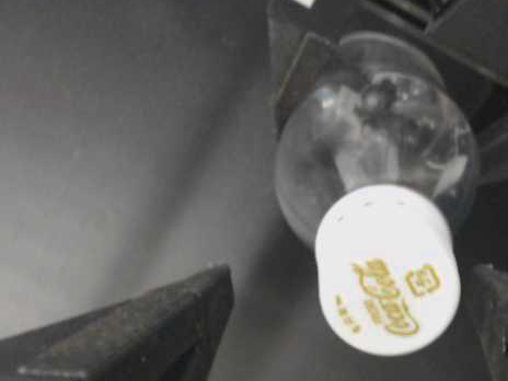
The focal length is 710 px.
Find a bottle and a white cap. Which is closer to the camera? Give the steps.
Bottle: pixel (378, 161), depth: about 19.7 cm
White cap: pixel (385, 258), depth: about 14.3 cm
Depths: 14.3 < 19.7
Closer to the camera: white cap
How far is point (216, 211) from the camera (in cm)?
33.8
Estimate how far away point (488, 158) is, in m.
0.248
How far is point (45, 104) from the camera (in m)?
0.322
